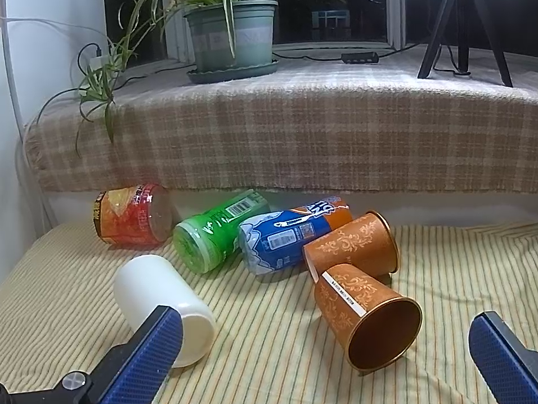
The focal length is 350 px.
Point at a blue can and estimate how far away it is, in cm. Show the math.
Location: (271, 239)
Edges: (290, 209), (302, 260)
Span in pixels = sqrt((302 - 290)^2 + (260 - 209)^2) = 52 px
Real span: about 6.0 cm
Depth = focal length * real span / span in pixels = 350 * 6.0 / 52 = 40.4 cm
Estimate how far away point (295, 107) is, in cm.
40.2
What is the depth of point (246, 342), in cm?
31.4
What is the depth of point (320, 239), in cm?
36.4
